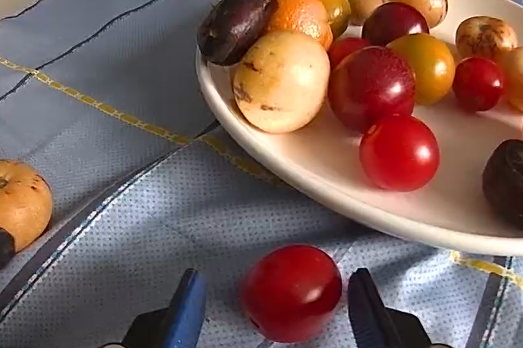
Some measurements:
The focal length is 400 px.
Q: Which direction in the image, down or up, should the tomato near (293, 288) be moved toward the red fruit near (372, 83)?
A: up
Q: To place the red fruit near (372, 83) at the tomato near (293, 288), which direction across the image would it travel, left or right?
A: left
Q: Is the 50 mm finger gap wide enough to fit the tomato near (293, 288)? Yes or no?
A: Yes
